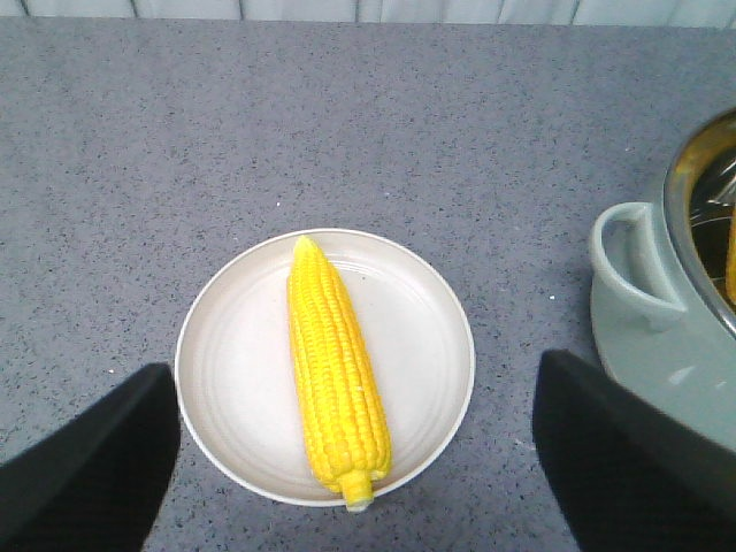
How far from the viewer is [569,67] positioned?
606 mm

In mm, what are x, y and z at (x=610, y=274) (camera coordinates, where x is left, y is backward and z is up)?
(-134, -303, -11)

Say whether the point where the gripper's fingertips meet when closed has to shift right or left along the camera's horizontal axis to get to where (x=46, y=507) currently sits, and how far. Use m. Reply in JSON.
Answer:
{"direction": "left", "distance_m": 0.038}

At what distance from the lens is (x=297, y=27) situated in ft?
2.123

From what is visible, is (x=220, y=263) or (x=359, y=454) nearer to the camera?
(x=359, y=454)

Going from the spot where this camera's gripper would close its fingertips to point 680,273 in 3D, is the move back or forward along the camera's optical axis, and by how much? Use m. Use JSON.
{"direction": "forward", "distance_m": 0.174}

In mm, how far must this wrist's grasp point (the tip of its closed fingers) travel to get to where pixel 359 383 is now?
224

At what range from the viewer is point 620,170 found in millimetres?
515

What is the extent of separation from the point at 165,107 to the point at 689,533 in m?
0.572

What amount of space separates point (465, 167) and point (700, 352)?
0.272 m

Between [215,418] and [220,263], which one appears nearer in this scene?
[215,418]

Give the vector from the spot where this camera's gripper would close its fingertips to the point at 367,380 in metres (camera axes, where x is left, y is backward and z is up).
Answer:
(-0.007, -0.226, -0.047)

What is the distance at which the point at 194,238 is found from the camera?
468 millimetres

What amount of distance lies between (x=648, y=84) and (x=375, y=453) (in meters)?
0.483

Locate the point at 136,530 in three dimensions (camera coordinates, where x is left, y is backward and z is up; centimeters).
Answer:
(3.8, -9.9, -4.8)

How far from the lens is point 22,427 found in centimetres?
37.7

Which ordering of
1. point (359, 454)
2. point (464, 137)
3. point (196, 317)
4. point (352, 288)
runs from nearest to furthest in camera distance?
point (359, 454) < point (196, 317) < point (352, 288) < point (464, 137)

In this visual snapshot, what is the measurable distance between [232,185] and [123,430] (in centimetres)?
42.4

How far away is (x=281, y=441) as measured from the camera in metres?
0.366

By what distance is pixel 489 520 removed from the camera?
1.134 feet

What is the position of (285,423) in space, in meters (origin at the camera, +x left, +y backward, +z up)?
(0.045, -0.372, -0.111)

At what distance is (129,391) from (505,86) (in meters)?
0.558

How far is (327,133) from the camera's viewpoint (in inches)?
21.40

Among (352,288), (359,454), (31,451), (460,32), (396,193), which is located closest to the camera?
(31,451)

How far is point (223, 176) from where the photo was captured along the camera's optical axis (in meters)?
0.509

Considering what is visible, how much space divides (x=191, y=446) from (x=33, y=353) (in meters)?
0.138

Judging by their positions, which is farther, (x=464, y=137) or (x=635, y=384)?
(x=464, y=137)
